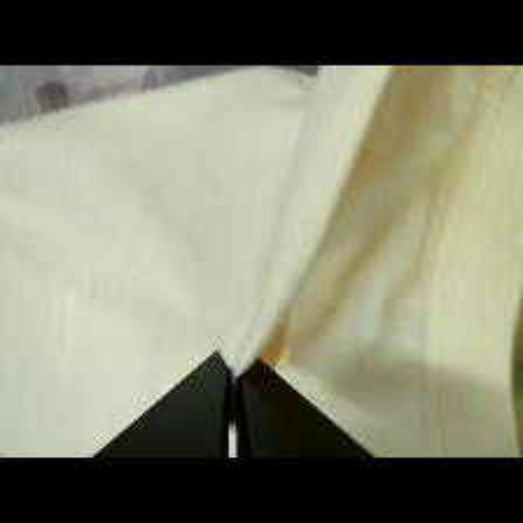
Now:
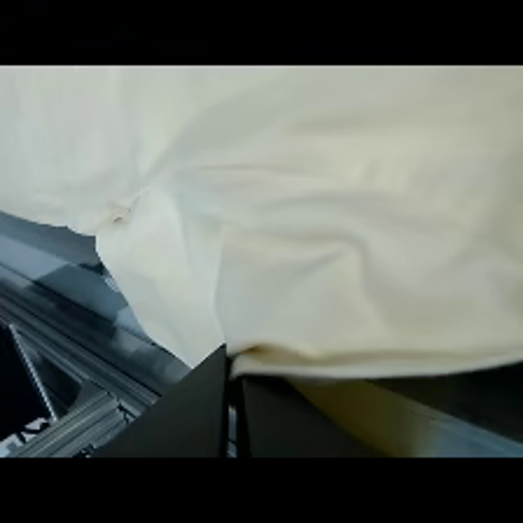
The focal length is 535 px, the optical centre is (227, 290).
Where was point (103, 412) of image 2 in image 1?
out of view
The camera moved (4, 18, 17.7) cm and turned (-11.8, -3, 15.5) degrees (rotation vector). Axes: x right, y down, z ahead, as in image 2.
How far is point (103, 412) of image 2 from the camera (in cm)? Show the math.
Same point in image 1: out of view, so can't triangulate
Estimated depth ≈ 40.0 cm
